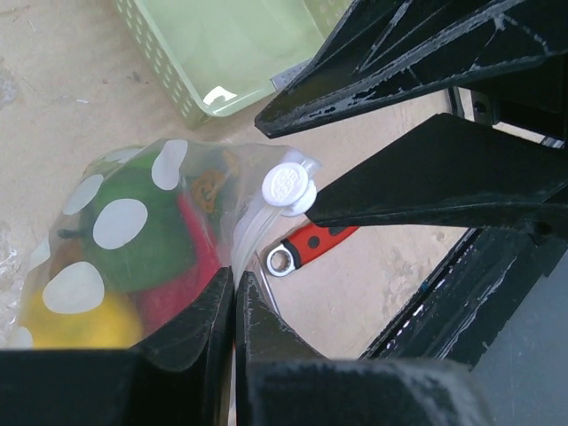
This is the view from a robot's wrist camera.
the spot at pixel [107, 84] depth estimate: 33.3 centimeters
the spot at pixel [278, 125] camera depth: 12.6 centimeters
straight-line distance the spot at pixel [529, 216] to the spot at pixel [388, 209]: 4.3 centimeters
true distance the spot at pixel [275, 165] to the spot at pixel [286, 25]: 33.8 centimeters
